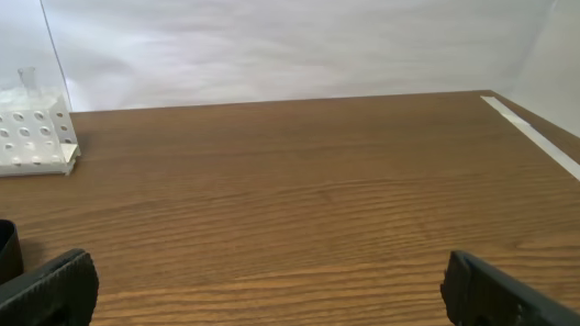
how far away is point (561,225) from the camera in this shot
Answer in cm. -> 39.4
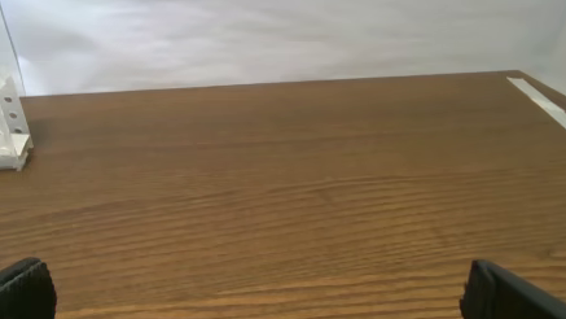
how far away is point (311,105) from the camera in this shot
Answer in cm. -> 58.0
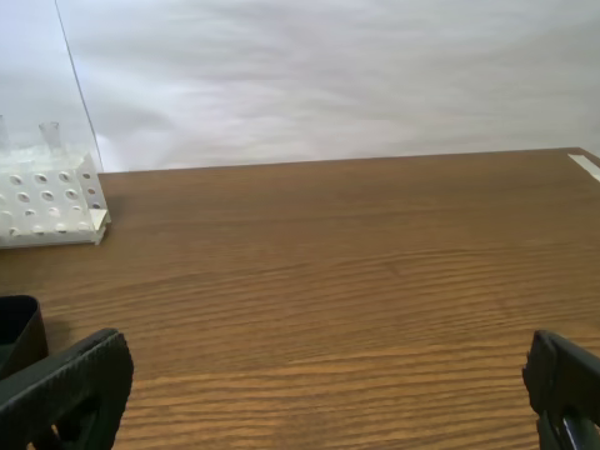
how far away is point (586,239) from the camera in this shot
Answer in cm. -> 44.0
